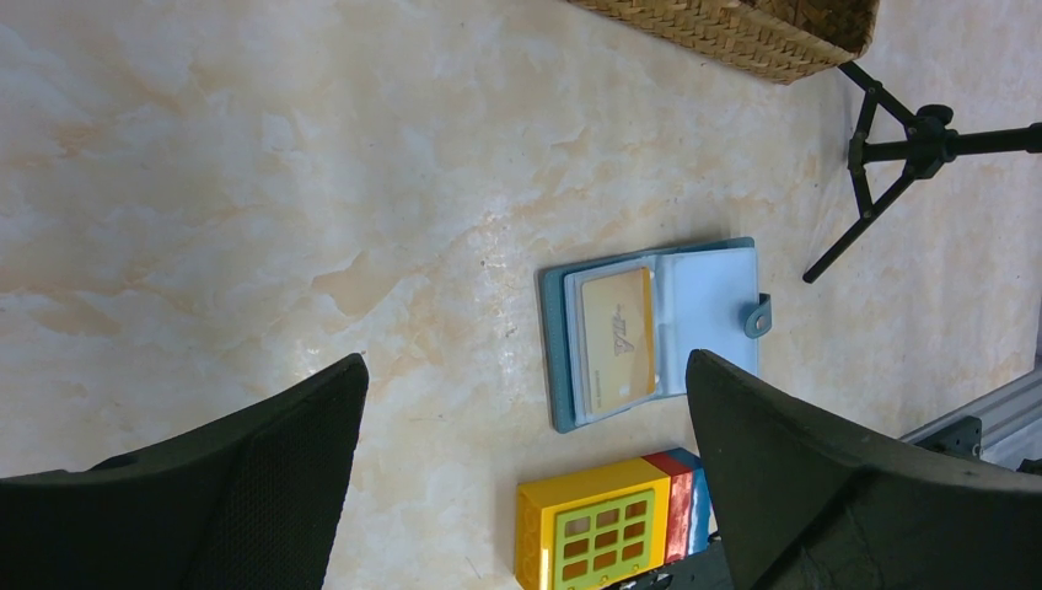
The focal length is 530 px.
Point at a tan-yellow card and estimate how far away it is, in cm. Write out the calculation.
Position in the image: (617, 295)
Edges: (615, 274), (623, 404)
Size in the image = sqrt((623 - 615)**2 + (404 - 274)**2) = 130 px
True size ~ 8.5 cm
Distance from the camera = focal length * true size / size in the image = 530 * 8.5 / 130 = 34.7 cm
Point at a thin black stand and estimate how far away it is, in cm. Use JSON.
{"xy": [932, 146], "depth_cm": 36.4}
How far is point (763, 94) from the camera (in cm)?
37.8
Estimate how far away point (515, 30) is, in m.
0.287
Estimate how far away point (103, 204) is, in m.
0.217
